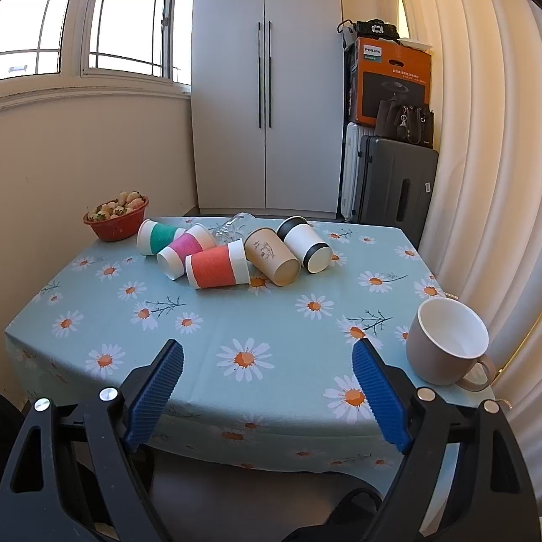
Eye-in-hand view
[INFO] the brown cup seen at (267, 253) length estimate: 0.103 metres
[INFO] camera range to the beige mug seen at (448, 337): 0.262 metres
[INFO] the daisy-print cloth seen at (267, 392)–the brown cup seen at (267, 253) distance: 0.212 metres
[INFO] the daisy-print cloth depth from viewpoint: 0.251 metres
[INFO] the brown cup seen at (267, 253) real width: 0.055 metres
